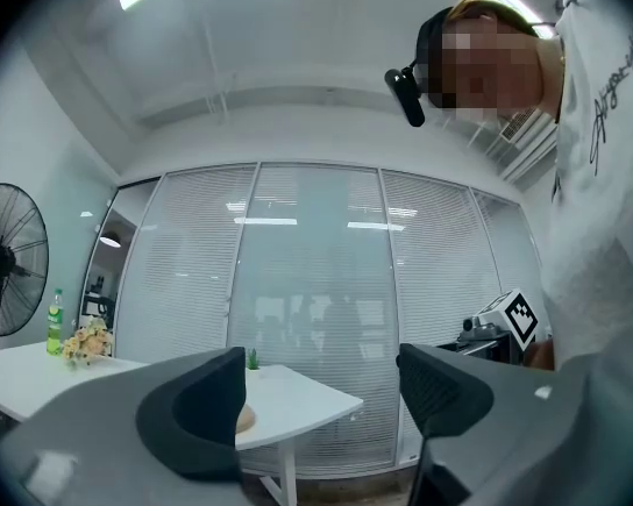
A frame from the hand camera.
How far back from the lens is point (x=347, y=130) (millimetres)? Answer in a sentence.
The range from the camera to point (x=347, y=130) is 1691 mm.
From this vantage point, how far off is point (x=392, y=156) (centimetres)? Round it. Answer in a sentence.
From where the picture was taken, point (x=392, y=156) is about 156 cm away.
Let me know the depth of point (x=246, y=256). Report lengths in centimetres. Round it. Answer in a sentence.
Point (x=246, y=256) lies at roughly 116 cm from the camera.
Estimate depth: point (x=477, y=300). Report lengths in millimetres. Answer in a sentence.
The camera sees point (x=477, y=300) at a depth of 1030 mm.
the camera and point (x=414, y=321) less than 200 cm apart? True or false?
true
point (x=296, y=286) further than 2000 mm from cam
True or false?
false
